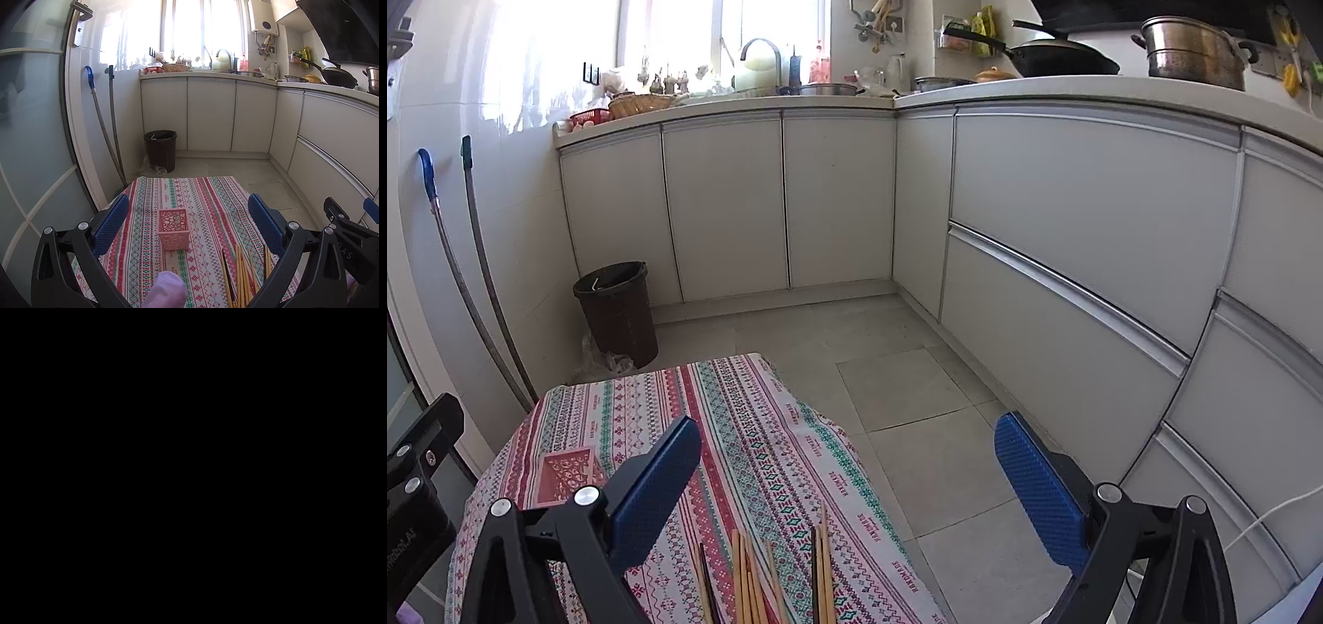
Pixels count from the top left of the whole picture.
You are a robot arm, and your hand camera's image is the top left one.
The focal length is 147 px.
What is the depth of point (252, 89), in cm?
104.4
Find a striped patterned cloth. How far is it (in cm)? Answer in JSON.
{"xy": [203, 201], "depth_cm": 48.9}
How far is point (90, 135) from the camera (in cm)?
54.9
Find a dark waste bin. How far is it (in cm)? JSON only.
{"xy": [161, 149], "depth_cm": 102.1}
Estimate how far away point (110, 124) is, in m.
0.727
